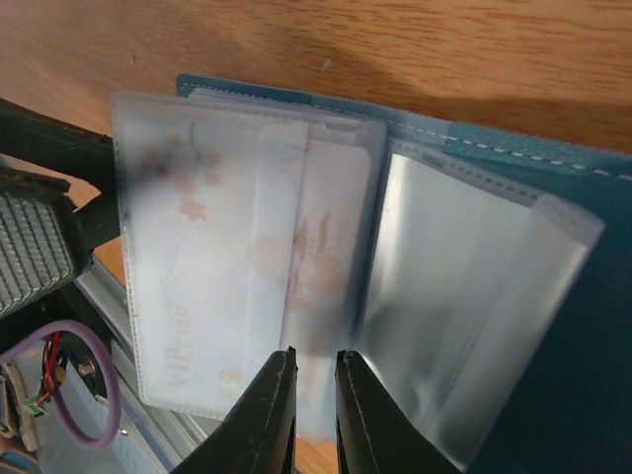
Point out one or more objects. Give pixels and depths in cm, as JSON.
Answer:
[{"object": "frosted sleeve leaf", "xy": [326, 316], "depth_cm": 8.7}]

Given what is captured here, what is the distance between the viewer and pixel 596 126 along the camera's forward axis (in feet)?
0.211

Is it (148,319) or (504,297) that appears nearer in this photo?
(504,297)

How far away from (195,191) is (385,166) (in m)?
0.039

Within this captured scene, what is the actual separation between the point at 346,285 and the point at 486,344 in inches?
1.16

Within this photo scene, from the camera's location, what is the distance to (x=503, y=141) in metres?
0.071

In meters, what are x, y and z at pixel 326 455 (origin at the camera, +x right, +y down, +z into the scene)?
(0.005, 0.078, 0.135)

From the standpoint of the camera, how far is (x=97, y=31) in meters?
0.174

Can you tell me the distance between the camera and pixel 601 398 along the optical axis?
0.072m

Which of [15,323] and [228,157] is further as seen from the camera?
[15,323]

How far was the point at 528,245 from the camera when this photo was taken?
61 millimetres

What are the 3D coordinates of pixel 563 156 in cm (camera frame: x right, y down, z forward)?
(4.3, -1.3, 6.6)

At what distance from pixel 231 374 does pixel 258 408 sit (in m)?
0.033

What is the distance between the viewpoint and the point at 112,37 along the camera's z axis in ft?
0.545

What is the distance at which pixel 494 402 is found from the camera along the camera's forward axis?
70 millimetres

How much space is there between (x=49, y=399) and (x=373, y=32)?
0.333 m

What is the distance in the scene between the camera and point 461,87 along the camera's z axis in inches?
3.04

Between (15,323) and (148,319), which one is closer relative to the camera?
(148,319)
